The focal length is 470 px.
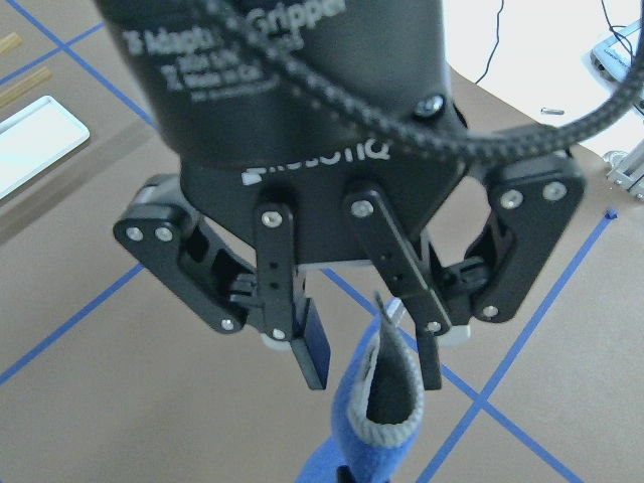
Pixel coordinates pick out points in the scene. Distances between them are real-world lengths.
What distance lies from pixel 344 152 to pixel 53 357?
1.722ft

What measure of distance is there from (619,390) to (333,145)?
56.5cm

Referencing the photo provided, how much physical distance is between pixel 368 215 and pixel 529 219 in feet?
0.14

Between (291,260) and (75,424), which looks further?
(75,424)

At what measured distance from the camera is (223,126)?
0.327 ft

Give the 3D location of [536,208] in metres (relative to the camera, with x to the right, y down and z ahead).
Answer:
(0.054, -0.008, 0.118)

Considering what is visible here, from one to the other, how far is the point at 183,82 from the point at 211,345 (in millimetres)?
474

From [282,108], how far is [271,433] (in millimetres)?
459

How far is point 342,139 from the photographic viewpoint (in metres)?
0.10

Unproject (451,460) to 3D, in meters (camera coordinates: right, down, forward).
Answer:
(0.133, 0.229, 0.483)

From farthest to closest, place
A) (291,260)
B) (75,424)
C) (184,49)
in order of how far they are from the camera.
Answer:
(75,424) → (291,260) → (184,49)

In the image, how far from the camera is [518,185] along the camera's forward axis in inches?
4.49

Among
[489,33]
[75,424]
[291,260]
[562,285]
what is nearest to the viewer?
[291,260]

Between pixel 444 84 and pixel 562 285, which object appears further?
pixel 562 285

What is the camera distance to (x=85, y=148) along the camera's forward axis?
0.66 meters

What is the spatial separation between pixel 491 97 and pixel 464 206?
21.4 cm

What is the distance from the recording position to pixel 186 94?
0.313 ft

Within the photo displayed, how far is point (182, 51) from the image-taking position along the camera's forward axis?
0.293 feet

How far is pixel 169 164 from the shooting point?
0.65 metres

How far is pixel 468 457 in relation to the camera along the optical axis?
1.590 ft

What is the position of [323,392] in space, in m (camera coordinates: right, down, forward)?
(0.000, 0.168, 0.510)

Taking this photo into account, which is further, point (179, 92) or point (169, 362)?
point (169, 362)

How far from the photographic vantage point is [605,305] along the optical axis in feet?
1.86
